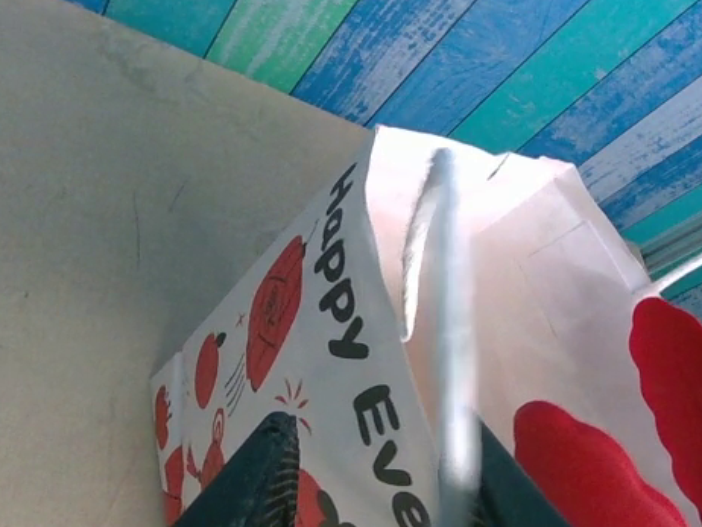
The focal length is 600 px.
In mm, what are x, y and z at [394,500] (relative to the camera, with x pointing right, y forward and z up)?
(11, 159, -62)

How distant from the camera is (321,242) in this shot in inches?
7.76

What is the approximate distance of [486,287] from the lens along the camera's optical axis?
292 millimetres

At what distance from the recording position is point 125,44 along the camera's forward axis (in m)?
0.502

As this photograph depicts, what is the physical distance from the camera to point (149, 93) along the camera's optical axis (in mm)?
492

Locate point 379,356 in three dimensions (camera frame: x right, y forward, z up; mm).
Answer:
(8, 163, -25)

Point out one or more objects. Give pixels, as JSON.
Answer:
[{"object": "thin white loop handle", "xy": [442, 324]}]

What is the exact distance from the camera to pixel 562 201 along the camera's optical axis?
25.8 centimetres

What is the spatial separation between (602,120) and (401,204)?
0.557 metres

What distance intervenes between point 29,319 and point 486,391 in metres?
0.268

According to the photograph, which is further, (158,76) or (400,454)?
(158,76)

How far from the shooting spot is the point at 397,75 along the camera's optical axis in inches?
23.94

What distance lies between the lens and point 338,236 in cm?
18.6

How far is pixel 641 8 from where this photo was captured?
0.559 m

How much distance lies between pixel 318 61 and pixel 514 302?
1.276 feet

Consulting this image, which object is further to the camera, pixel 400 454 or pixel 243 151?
pixel 243 151

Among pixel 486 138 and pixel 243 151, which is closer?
pixel 243 151

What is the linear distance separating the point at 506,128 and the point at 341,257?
0.561 m
